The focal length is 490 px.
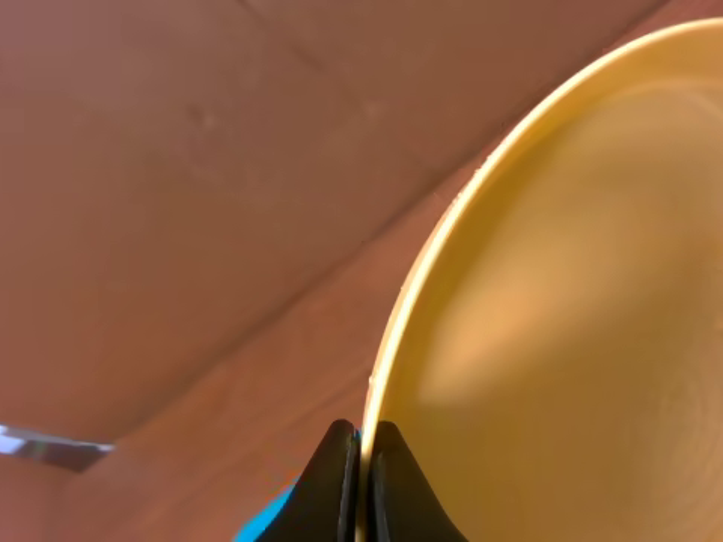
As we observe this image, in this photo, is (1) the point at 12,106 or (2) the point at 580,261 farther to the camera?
(1) the point at 12,106

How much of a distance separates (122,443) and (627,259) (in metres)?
0.865

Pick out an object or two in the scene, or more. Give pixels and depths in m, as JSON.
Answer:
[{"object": "plate", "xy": [633, 271], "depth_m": 0.127}]

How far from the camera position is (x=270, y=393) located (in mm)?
562

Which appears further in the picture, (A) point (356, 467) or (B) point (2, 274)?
(B) point (2, 274)

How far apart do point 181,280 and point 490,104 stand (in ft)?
1.273

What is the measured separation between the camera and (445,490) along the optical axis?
111 millimetres

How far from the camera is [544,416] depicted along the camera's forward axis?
12.3 cm

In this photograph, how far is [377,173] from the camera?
1.645 feet

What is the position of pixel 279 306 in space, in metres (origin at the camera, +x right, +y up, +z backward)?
(-0.105, -0.045, -0.626)

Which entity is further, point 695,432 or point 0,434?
point 0,434

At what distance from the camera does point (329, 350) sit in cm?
52.1

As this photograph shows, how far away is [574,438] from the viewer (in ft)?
0.419

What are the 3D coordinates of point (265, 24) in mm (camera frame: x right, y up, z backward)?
(-75, 194, -385)

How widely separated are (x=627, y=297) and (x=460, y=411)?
56mm

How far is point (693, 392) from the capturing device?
0.141m

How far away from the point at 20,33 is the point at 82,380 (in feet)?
1.600

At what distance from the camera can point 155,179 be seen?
0.469 meters
